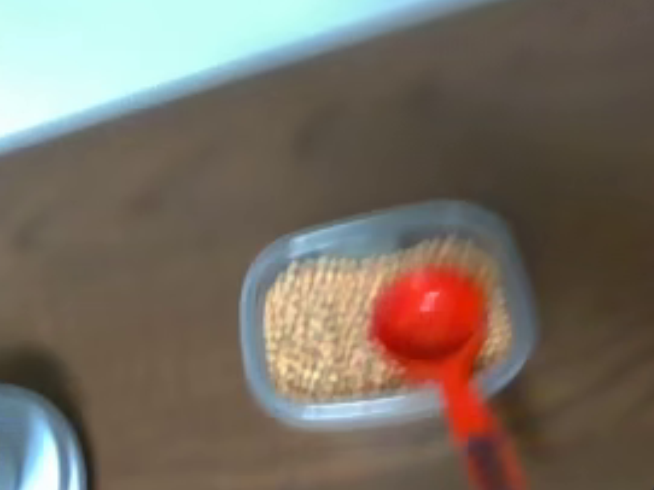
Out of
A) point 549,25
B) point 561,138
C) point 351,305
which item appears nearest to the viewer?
point 351,305

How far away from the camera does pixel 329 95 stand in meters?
0.63

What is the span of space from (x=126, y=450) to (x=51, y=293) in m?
0.15

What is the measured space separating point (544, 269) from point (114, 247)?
12.29 inches

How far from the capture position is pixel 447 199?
56.3cm

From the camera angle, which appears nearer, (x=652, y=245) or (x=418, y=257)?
(x=418, y=257)

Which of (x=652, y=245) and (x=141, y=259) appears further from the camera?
(x=141, y=259)

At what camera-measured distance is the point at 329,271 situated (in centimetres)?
49.1

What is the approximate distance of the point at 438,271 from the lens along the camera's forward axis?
46.8 cm

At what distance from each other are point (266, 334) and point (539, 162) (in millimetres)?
230

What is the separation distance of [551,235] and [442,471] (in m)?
0.17

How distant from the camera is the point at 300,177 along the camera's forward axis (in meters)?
0.59

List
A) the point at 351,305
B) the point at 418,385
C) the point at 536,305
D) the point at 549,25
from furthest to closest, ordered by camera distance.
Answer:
the point at 549,25 → the point at 536,305 → the point at 351,305 → the point at 418,385

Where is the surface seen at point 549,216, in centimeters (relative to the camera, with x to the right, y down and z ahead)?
(14.5, -1.8, 54.3)

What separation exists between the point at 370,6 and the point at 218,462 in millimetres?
360

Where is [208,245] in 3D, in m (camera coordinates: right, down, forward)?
(-0.089, 0.000, 0.582)

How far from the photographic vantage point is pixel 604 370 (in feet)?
1.60

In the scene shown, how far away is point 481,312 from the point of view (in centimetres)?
44.8

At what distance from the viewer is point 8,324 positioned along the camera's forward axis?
1.908 feet

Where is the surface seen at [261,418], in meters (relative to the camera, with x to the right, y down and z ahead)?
(-0.043, 0.115, 0.509)

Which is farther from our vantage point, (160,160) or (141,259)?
(160,160)

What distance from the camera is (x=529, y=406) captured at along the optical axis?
483 millimetres

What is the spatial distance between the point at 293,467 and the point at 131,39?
0.34 meters
